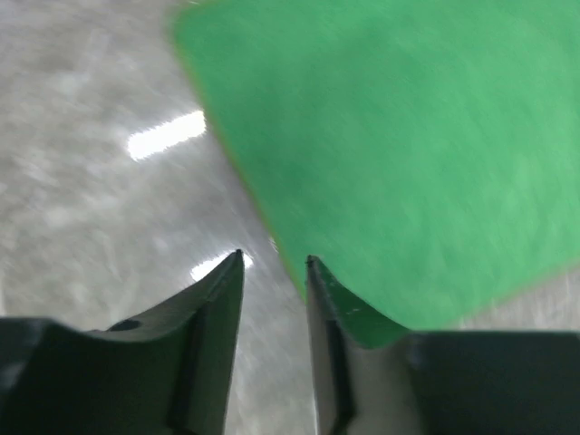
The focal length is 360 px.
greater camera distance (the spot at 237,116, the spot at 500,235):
spot at 500,235
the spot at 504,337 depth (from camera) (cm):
3.4
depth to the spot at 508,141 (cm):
27.3
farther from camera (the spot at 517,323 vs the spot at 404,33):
spot at 517,323
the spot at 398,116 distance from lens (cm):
25.4
